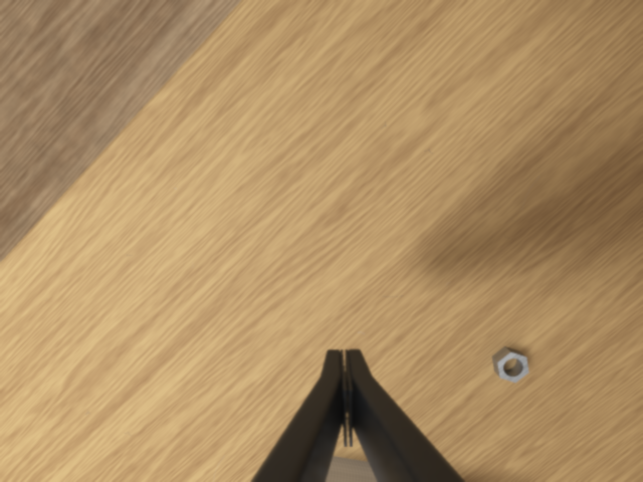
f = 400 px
The depth of the nut located at 514,371 is 0.226 m.
The depth of the spot at pixel 604,174 is 0.213 m.
The depth of the spot at pixel 213,73 is 0.212 m.
The depth of the spot at pixel 318,264 is 0.225 m.
